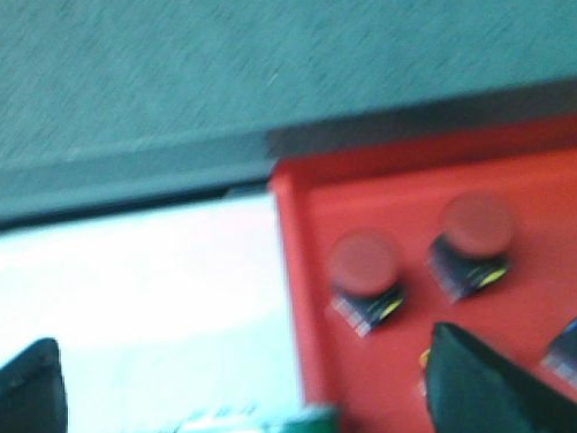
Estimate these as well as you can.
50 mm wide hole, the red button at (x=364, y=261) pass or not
Yes.
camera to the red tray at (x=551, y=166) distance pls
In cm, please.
Roughly 38.8 cm from the viewpoint.
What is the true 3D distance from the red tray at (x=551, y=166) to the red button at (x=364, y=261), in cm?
About 17.9 cm, straight-line.
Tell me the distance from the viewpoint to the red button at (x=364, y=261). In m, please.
It's roughly 0.301 m from the lens.
